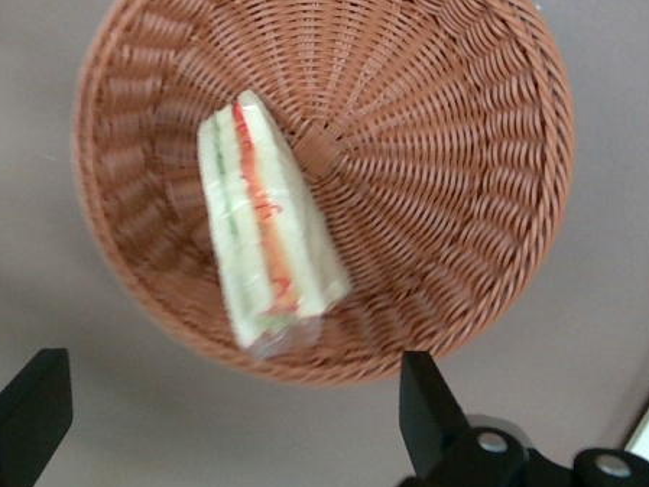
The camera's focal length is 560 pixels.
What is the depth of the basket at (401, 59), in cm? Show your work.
Actual size ≈ 28.9 cm
Edges: (75, 139), (571, 139)
Size in pixels = 571 - 75 = 496 px
Depth = focal length · actual size / size in pixels = 560 · 28.9 / 496 = 32.6 cm
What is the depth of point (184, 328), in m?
0.367
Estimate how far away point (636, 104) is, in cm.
35.6
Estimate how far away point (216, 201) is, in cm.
32.2
